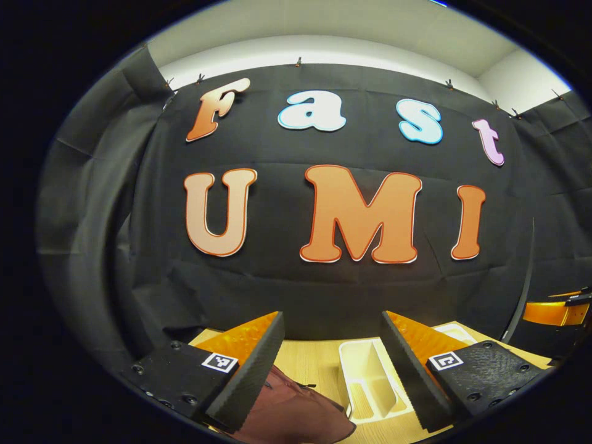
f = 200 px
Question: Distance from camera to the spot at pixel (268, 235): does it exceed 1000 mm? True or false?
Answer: False

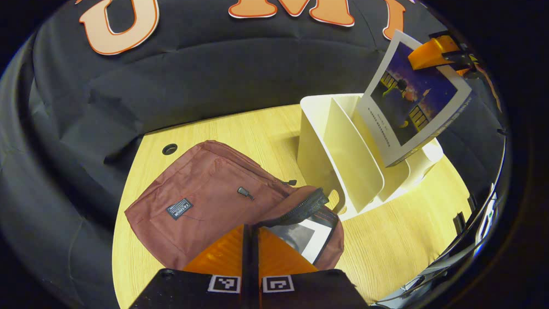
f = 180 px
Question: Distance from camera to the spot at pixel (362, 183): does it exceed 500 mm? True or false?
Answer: False

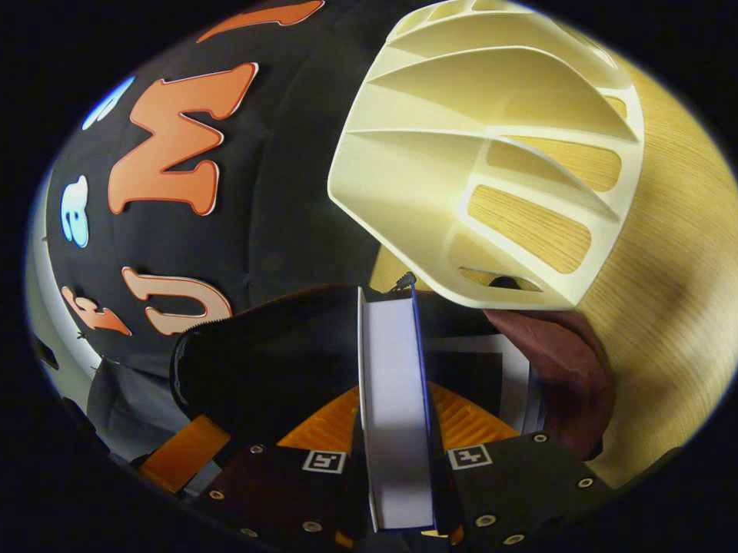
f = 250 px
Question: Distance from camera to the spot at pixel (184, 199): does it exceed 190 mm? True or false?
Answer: True

